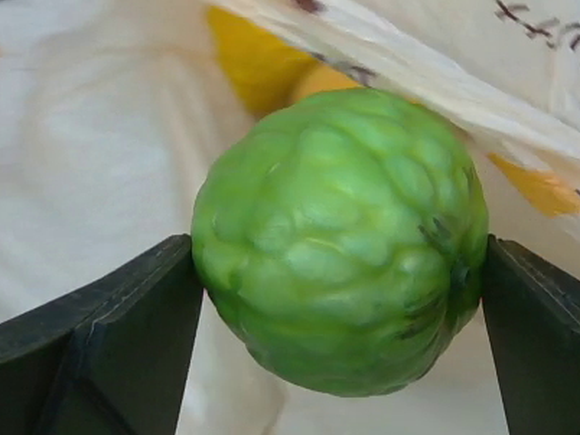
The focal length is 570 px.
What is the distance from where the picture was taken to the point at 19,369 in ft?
0.232

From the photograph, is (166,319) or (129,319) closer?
(129,319)

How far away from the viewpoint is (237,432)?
0.306 meters

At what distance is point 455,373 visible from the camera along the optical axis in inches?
10.64

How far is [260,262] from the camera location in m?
0.106

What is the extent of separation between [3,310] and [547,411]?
0.296 meters

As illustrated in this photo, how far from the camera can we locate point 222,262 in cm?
11.4

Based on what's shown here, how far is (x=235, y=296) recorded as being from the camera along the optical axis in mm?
112

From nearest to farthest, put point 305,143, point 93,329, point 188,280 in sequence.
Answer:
point 93,329 → point 305,143 → point 188,280

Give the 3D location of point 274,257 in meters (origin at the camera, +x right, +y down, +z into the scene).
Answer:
(-0.003, 0.007, 0.105)

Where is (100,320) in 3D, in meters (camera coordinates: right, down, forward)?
(-0.029, 0.016, 0.093)

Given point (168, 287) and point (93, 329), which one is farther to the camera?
point (168, 287)

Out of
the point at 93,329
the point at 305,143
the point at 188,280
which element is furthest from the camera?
the point at 188,280

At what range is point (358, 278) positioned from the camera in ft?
0.336

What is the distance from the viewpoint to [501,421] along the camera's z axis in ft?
0.874

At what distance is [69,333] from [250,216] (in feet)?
0.125

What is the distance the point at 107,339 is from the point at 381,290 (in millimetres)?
46

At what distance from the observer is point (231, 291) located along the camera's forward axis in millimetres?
113

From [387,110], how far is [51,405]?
0.264 ft

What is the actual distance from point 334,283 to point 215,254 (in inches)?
1.07

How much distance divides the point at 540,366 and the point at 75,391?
7.7 centimetres

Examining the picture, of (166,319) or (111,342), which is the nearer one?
(111,342)

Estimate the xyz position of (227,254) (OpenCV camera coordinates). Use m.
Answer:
(-0.012, 0.007, 0.113)
